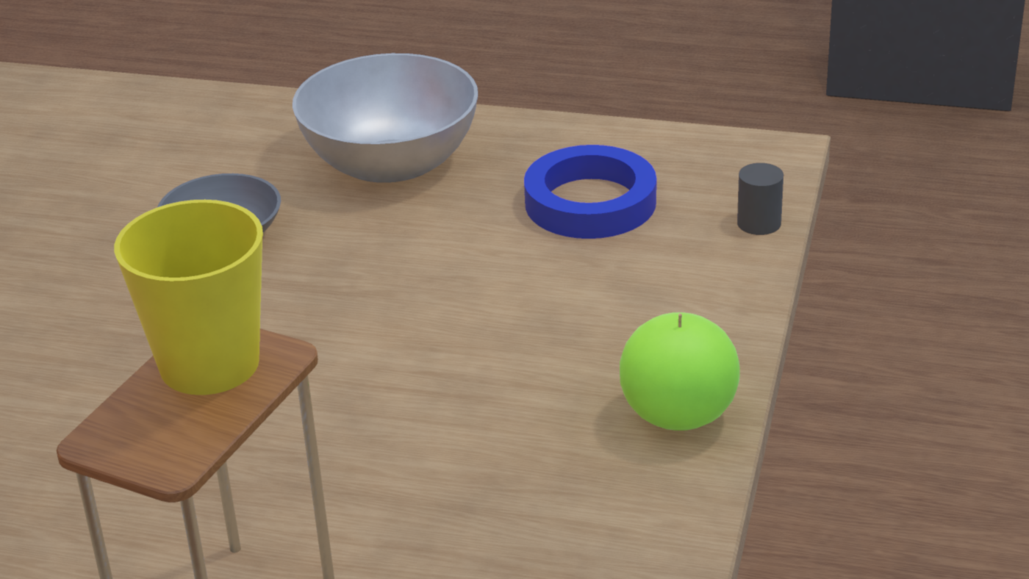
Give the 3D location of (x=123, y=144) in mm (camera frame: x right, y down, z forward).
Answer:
(-352, -130, 1677)

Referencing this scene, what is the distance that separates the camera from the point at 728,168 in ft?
5.251

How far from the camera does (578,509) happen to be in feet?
4.099

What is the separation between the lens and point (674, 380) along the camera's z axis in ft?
4.150

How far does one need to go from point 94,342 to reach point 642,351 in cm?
43.6

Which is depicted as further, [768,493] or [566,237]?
[768,493]

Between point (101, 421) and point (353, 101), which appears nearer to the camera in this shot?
point (101, 421)

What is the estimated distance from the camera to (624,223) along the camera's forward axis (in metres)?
1.519

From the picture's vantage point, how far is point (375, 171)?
5.117ft

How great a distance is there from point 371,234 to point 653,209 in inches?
9.23

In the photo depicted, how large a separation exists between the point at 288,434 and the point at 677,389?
11.04 inches

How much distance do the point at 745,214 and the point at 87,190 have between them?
1.860 feet

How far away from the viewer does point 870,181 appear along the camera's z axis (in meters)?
2.923

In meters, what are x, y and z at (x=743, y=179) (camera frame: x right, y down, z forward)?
(0.184, -0.088, 1.496)

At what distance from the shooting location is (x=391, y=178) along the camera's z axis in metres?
1.573

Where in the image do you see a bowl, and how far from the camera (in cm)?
(386, 114), 166.8 cm

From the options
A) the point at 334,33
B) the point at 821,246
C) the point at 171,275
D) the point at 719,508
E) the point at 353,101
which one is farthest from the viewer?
the point at 334,33

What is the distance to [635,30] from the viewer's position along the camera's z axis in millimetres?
3379
